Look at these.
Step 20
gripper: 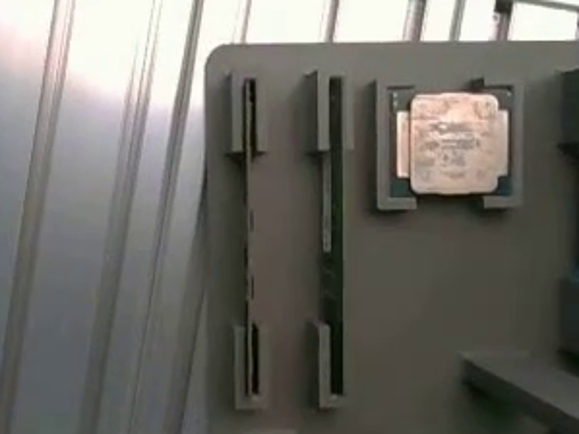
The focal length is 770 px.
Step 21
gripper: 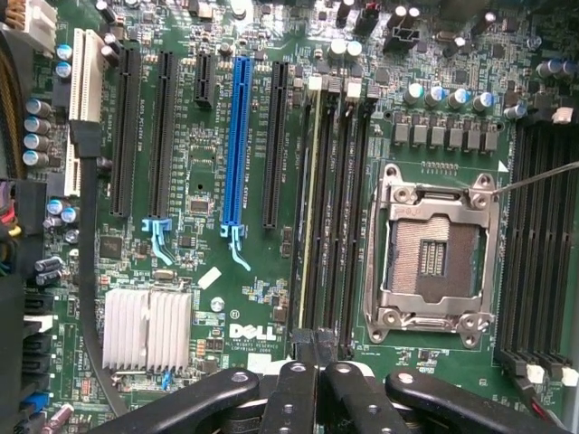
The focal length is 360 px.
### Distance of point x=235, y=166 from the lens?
7.6 inches, roughly.

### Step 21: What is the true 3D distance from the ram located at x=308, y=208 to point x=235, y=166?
It's about 1.9 inches.

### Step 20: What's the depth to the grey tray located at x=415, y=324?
14.3 inches, roughly.

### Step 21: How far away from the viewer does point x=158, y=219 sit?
About 7.5 inches from the camera.

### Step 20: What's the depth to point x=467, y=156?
Depth: 13.8 inches.

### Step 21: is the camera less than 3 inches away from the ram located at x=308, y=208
no

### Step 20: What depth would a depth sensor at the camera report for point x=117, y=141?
Roughly 13.6 inches.

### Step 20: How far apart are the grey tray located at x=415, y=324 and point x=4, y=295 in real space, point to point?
Straight line: 7.5 inches.

